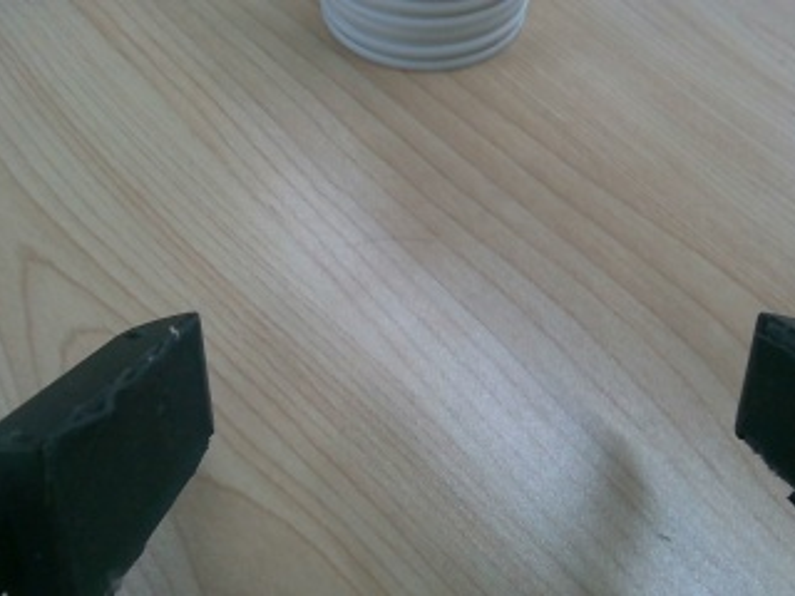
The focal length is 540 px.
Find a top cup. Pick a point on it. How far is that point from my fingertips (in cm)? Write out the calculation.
Where the fingertips would meet: at (466, 329), depth ≈ 11.2 cm
Top cup: at (408, 33), depth ≈ 16.6 cm
Forward = object depth - fingertip depth = 16.6 - 11.2 = 5.4 cm
Right of the fingertips ≈ -1.3 cm
Down from the fingertips ≈ -8.8 cm
Total distance = sqrt(forward^2 + right^2 + down^2) = sqrt(5.4^2 + (-1.3)^2 + (-8.8)^2) = 10.4 cm
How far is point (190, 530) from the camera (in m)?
0.112
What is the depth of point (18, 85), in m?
0.171
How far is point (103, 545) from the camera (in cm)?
6.1
